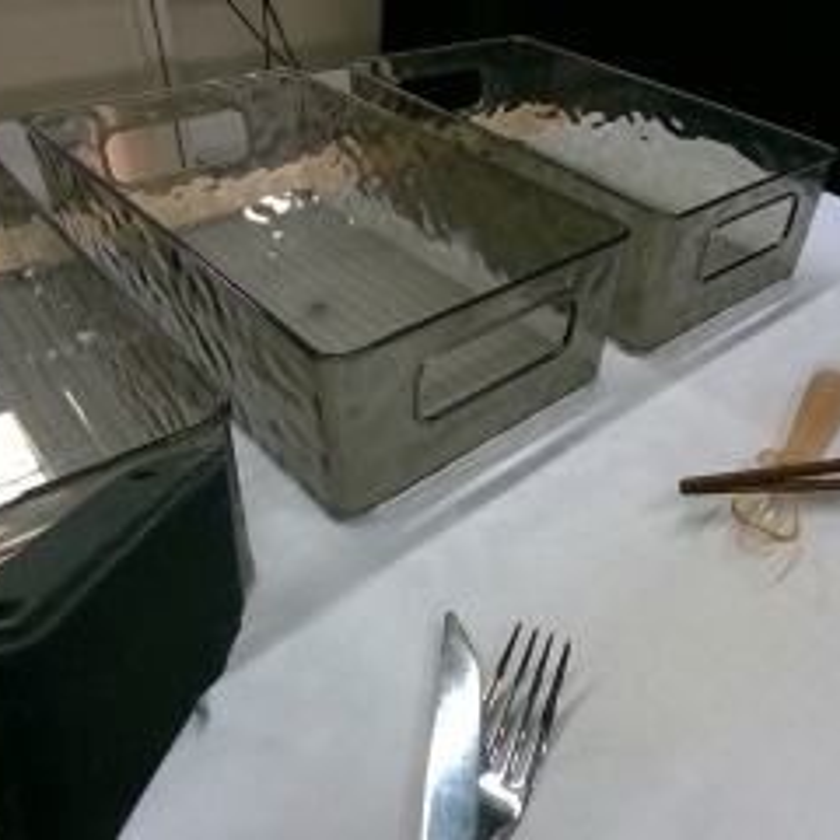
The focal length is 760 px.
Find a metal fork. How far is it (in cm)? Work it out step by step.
Position in the image: (519, 726)
Opposite edges: (484, 727), (549, 742)
Size in the image = √((549 - 484)² + (742 - 727)²) = 67 px
Physical size ≈ 2.0 cm
Depth = focal length × physical size / size in the image = 760 × 2.0 / 67 = 22.7 cm
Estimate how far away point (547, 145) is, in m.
0.571
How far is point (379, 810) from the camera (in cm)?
20.6
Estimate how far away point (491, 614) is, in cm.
25.8
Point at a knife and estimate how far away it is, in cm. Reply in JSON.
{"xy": [453, 778], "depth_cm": 21.3}
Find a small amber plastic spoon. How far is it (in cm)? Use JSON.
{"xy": [764, 516], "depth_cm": 30.4}
